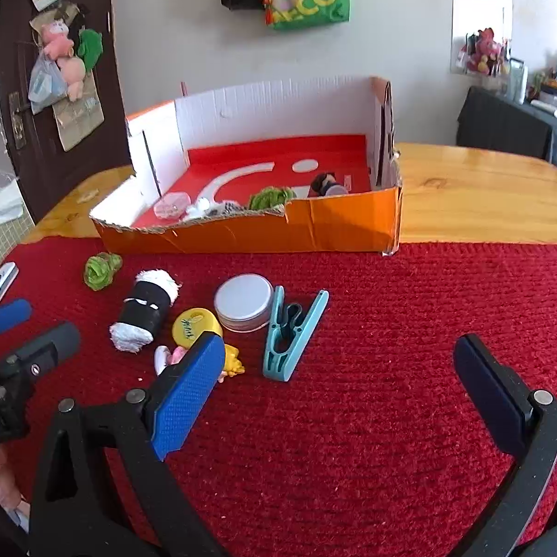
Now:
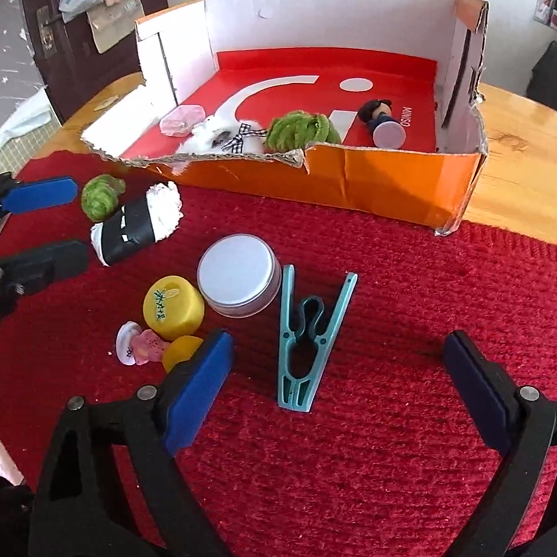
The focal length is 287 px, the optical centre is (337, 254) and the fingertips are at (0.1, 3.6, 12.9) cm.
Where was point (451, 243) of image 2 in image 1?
[395, 258]
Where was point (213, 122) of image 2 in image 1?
[202, 203]
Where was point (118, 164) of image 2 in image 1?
[132, 234]
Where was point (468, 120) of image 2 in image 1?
[390, 171]
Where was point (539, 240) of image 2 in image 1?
[465, 243]
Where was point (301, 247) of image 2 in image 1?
[287, 279]
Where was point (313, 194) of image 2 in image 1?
[290, 243]
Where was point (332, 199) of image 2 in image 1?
[304, 245]
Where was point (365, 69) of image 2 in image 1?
[310, 152]
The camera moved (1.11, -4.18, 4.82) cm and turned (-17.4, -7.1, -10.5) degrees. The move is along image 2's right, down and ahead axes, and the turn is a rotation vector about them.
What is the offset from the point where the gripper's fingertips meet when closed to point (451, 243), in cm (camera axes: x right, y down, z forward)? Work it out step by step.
Match in image 1: (395, 258)
Lens distortion: small
With the camera's turn undone = (395, 258) rotated by (17.4, 7.1, 10.5) degrees = (443, 182)
Shift in y = 182 - 243 = -61 px
Pixels from centre = 182 - 254 = -72 px
Depth = (focal length * move down - pixels from centre * move ahead) / shift = (287 * (-4.18) - (-72) * 4.82) / (-61) = (-1199.66 - (-347.04)) / (-61) = -852.62 / (-61) = 14.0 cm
Right of the camera ~ 5.9 cm
Down from the camera ~ -0.6 cm
From the fingertips = (right, down, depth) - fingertips = (5.9, -0.6, 14.0) - (0.1, 3.6, 12.9) = (5.8, -4.2, 1.1) cm
Is that point where the fingertips would close? no
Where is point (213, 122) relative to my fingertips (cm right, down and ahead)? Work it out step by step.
Match in image 1: (202, 203)
Lens distortion: too large to triangulate
Depth ~ 17.2 cm
Right of the camera ~ -8.7 cm
Down from the camera ~ -9.3 cm
From the fingertips = (right, down, depth) - fingertips = (-8.7, -9.3, 17.2) - (0.1, 3.6, 12.9) = (-8.8, -12.9, 4.3) cm
Is that point where the fingertips would close? no
